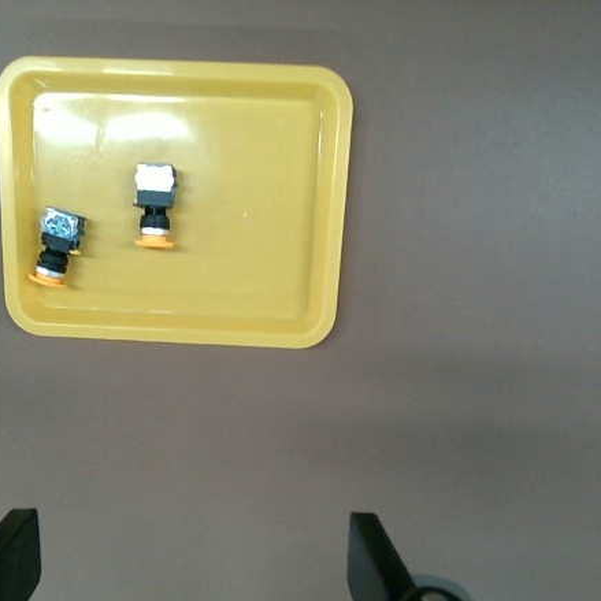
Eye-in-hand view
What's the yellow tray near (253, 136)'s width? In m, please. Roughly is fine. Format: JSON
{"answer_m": 0.33}
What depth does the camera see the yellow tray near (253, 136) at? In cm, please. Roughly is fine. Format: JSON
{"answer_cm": 52}
